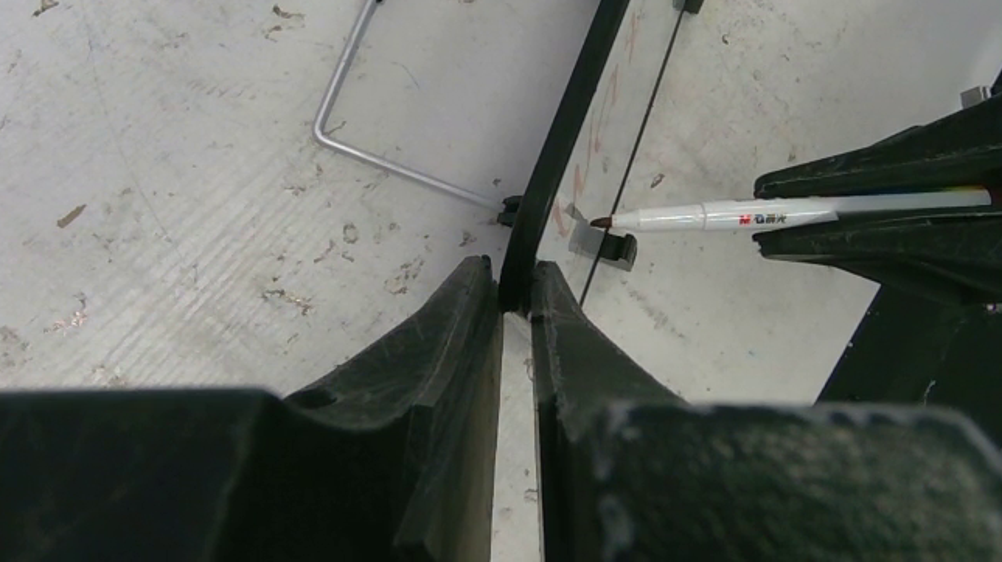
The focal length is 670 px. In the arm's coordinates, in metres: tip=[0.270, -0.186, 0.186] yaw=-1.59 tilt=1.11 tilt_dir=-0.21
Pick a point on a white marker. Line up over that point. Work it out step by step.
White marker: at (755, 216)
Spot straight below the gripper: (394, 299)
Offset right in the picture: about 0.089 m
Offset up in the picture: about 0.022 m
Picture right, in the arm's axes = (cos(yaw), sin(yaw)) = (cos(-1.59), sin(-1.59)) = (-0.019, -1.000)
Picture up, in the arm's axes = (-sin(yaw), cos(yaw)) = (1.000, -0.019)
Move = offset right * picture right + offset up * picture up = 0.089 * (-0.019, -1.000) + 0.022 * (1.000, -0.019) = (0.020, -0.089) m
Goal = tip + move = (0.270, -0.186) + (0.020, -0.089) = (0.290, -0.275) m
Distance to move = sqrt(0.020^2 + (-0.089)^2) = 0.091 m
Already lined up (within 0.02 m)? 0.091 >= 0.02, so no
